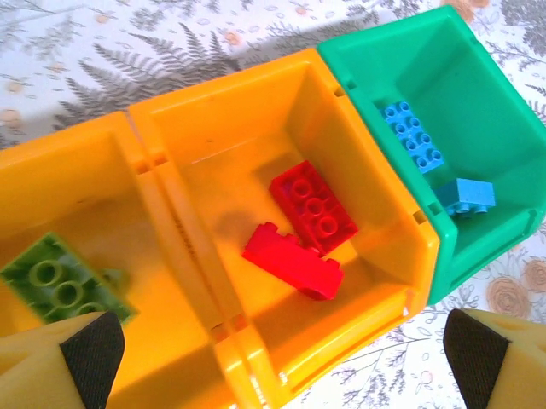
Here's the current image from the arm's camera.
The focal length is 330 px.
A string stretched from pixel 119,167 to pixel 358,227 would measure 16.1 cm.
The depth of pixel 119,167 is 20.1 cm.
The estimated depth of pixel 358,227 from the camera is 23.3 cm.
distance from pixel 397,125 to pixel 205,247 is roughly 18.9 cm
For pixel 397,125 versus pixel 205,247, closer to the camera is pixel 205,247.
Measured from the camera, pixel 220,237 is 23.5 cm away.
